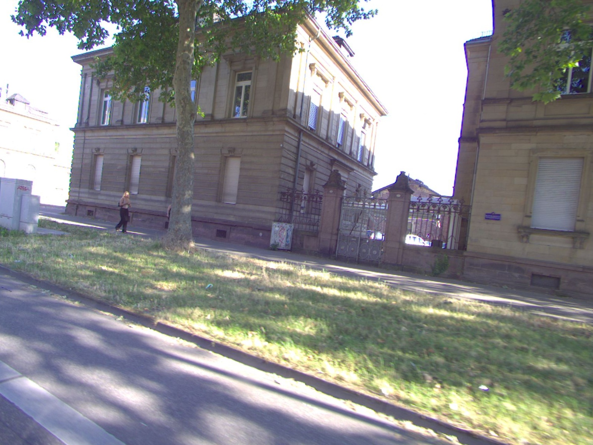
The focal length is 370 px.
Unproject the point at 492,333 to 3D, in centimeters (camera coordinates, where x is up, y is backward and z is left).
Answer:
(-163, -574, -298)

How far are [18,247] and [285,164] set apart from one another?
33.2 feet

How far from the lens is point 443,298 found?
8.08m

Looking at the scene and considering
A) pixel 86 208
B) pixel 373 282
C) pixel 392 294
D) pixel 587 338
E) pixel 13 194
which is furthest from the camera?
pixel 86 208

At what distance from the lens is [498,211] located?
465 inches

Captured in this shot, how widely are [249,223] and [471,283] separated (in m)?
8.92

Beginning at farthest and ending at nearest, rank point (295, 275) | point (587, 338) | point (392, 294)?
1. point (295, 275)
2. point (392, 294)
3. point (587, 338)

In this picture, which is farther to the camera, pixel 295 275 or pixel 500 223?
pixel 500 223

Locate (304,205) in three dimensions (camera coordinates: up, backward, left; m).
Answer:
(0.79, -18.41, -0.37)

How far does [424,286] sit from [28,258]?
373 inches

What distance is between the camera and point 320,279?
8607 millimetres

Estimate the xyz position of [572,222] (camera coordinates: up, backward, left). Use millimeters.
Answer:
(-11, -11084, -7954)

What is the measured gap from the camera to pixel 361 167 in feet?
79.1

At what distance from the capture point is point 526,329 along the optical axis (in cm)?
602

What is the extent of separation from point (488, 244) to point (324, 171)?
9391 millimetres

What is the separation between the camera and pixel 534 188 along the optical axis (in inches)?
450

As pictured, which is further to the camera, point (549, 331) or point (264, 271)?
point (264, 271)

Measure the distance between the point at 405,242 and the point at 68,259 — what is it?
10.5 metres

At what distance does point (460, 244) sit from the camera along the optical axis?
53.5 feet

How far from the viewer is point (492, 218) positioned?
38.9ft

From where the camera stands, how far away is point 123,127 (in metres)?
20.3

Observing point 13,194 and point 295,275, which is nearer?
point 295,275

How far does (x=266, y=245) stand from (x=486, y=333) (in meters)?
10.7
